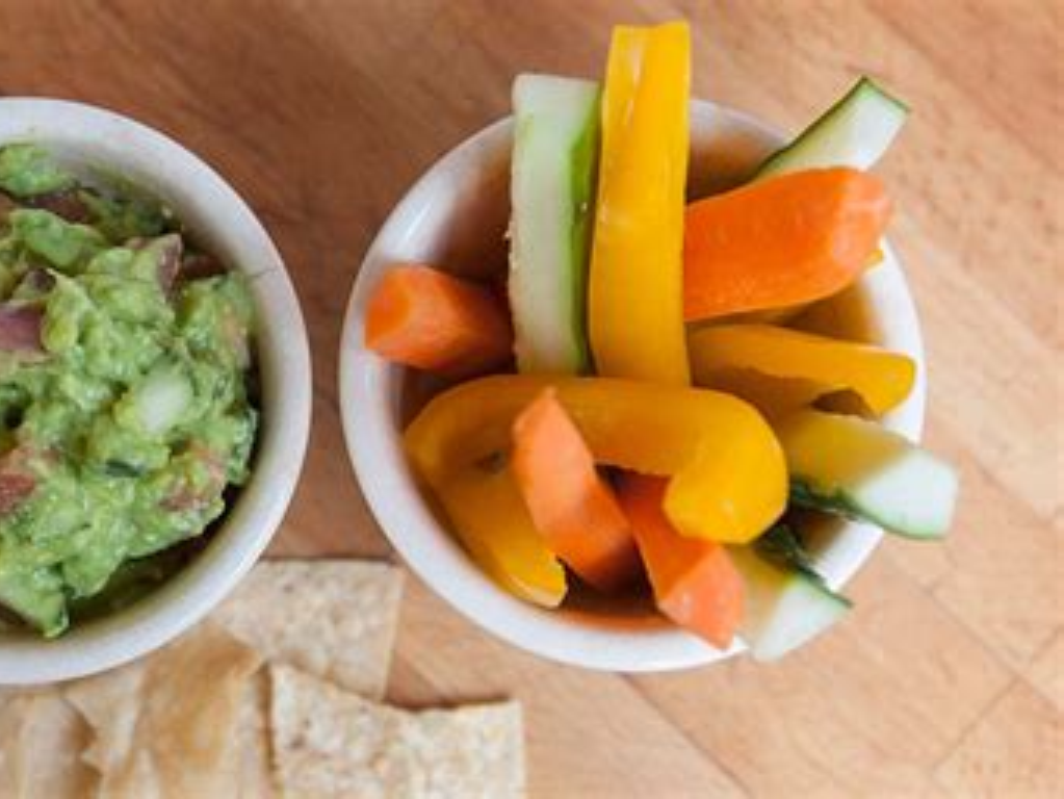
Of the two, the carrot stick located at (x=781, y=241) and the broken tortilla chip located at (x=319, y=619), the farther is the broken tortilla chip.
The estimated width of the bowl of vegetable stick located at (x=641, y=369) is 0.091 m.
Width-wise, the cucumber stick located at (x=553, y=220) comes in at 0.013 m.
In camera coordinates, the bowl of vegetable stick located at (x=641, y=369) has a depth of 0.436 m.
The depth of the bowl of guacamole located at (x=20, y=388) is 0.430 m.
